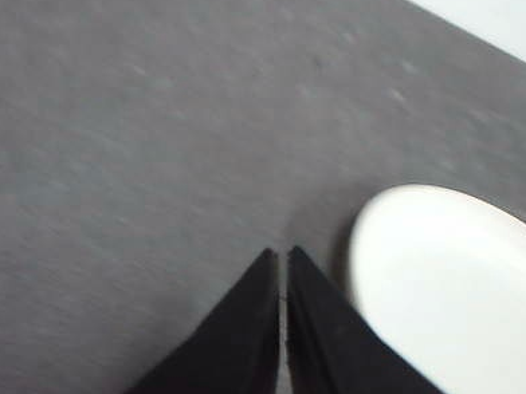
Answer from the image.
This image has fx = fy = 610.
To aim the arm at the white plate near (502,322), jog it 12.0 cm right and 15.2 cm down.
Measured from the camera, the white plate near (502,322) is 33.8 cm away.
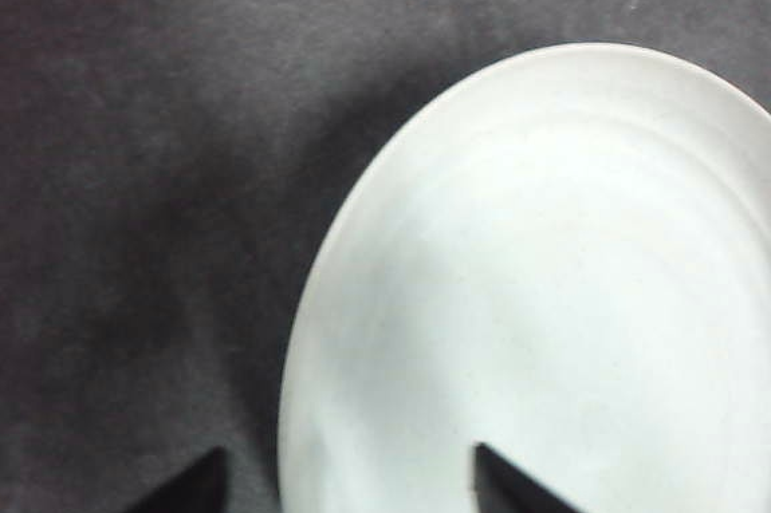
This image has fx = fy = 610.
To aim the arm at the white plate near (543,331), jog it 5.9 cm right and 0.0 cm up.
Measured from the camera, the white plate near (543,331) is 19.0 cm away.
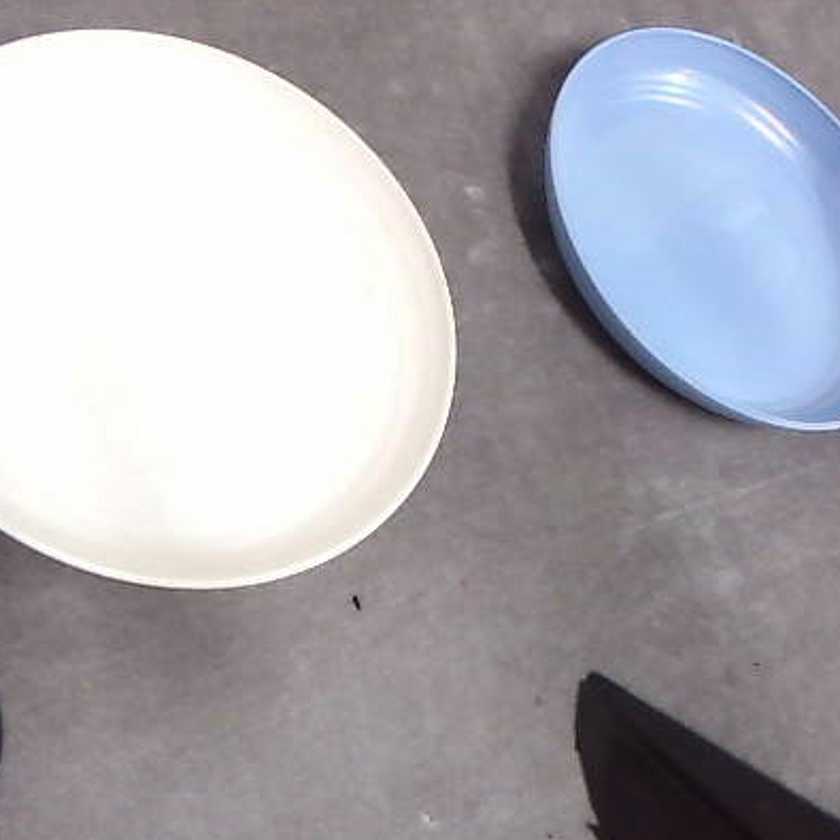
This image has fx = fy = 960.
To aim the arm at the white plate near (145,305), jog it 5.3 cm left and 0.8 cm up.
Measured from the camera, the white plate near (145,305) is 33.9 cm away.
